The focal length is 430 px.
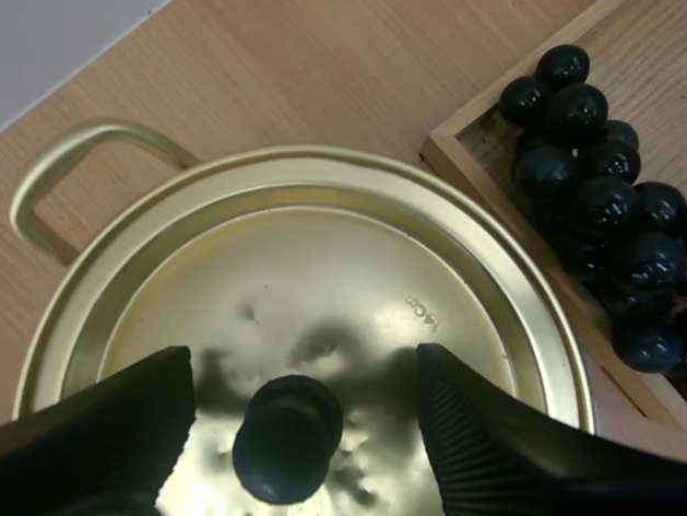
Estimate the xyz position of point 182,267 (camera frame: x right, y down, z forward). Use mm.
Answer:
(-52, 3, 139)

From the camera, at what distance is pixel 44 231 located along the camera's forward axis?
0.430 ft

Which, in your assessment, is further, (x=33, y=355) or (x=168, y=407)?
(x=33, y=355)

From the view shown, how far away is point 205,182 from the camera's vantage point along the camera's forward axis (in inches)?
5.29

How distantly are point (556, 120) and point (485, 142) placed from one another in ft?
0.142

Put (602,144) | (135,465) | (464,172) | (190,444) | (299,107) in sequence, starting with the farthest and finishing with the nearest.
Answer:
(299,107) > (464,172) > (602,144) > (190,444) > (135,465)

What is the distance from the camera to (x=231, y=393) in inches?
5.06

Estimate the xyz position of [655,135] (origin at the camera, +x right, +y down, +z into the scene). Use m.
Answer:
(0.147, -0.058, 0.195)

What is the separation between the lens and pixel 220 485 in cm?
12.5

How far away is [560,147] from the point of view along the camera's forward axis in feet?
0.527

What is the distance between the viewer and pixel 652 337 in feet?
0.495

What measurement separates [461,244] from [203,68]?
16.9cm

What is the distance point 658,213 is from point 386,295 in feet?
0.318

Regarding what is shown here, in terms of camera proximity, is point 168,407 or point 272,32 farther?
point 272,32

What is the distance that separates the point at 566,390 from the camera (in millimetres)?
124

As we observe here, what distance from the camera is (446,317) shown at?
131mm

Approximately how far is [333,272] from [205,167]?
2.04 inches

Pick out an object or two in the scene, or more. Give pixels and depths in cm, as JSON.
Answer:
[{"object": "lid", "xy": [321, 269], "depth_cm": 13.5}]
